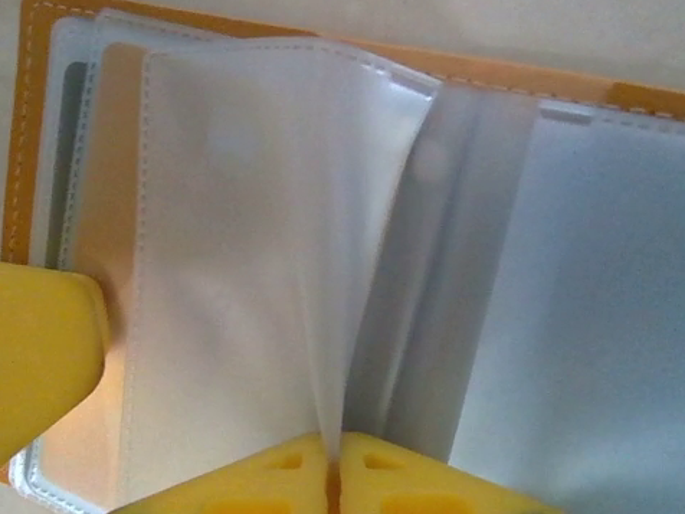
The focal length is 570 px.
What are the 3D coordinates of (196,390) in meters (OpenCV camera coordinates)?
(-0.025, 0.023, 0.099)

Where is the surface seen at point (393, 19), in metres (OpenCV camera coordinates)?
(0.008, -0.037, 0.087)

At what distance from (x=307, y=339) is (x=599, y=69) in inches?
2.29

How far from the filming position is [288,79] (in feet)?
0.281

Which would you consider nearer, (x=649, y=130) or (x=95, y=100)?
(x=649, y=130)

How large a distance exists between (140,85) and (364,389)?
0.062 meters

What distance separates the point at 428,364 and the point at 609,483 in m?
0.030

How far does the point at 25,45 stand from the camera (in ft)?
0.373

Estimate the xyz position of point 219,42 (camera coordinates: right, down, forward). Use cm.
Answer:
(-2.0, -3.4, 8.9)

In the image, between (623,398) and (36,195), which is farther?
(36,195)

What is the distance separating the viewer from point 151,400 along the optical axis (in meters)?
0.102

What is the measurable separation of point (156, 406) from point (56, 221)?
38 millimetres

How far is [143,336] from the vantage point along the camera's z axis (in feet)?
0.329

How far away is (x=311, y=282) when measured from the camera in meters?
0.089

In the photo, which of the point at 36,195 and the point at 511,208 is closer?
the point at 511,208

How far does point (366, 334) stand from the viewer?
0.089 m

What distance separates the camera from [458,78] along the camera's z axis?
0.269 feet

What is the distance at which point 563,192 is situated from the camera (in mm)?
79

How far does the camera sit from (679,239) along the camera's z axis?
7.5cm

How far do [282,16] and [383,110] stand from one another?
1.06 inches
